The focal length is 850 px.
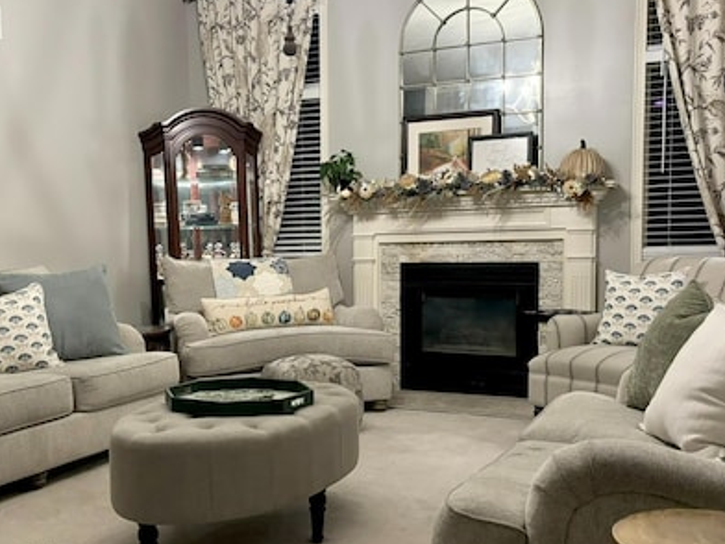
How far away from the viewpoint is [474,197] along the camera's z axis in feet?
18.4

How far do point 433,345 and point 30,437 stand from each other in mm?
3172

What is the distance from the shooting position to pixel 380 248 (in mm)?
5944

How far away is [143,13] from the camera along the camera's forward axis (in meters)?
5.96

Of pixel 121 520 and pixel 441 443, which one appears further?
pixel 441 443

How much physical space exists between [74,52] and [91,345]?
2.13 metres

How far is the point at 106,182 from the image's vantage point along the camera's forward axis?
557 centimetres

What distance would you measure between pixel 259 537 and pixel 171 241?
10.6ft

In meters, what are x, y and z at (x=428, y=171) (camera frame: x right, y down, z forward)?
(0.43, -0.68, 5.83)

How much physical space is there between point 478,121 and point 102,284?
2716 mm

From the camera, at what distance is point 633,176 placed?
5.39m

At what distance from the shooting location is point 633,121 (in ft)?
17.7

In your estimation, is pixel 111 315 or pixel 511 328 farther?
pixel 511 328

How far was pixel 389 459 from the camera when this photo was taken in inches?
158

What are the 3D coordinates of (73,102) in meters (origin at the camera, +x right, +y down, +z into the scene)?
(-1.84, -1.07, 5.28)

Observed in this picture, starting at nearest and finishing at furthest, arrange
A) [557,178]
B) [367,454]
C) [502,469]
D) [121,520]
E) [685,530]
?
1. [685,530]
2. [502,469]
3. [121,520]
4. [367,454]
5. [557,178]

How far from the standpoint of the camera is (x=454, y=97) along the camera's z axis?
19.1 feet

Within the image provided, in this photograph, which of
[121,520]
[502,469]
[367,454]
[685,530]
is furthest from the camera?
[367,454]

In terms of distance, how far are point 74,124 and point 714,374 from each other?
14.1 feet

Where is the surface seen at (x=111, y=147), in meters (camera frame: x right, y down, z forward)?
(-1.69, -0.84, 5.62)

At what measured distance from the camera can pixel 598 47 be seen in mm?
5468

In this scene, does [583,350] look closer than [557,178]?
Yes

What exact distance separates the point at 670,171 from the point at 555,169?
0.66 m
